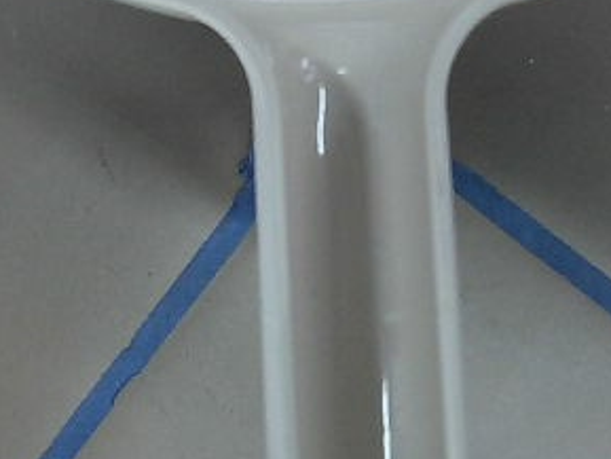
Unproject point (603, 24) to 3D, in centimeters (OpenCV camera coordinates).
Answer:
(10.1, -7.0, 33.7)

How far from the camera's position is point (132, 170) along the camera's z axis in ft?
1.111

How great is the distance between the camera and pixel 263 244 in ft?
0.512

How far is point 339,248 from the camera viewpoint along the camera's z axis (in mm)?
159

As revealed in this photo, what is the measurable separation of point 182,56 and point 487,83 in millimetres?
104

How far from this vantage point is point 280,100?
0.161m

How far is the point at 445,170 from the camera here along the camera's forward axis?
0.513 feet

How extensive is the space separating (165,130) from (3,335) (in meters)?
0.093

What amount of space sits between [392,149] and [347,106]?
11 millimetres

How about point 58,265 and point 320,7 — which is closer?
point 320,7

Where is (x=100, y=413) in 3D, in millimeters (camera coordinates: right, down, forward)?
(-74, 66, 351)

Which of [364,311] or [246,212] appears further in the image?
[246,212]

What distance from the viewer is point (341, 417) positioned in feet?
0.498

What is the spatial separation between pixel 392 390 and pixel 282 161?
0.133 ft

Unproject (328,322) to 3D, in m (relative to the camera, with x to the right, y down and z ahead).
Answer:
(0.004, 0.015, 0.156)

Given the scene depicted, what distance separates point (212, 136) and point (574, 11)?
13.0 centimetres

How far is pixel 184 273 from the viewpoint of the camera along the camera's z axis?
34.5 cm

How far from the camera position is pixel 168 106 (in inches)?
13.22

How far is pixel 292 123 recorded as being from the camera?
0.161m

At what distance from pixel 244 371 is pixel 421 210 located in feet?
0.677
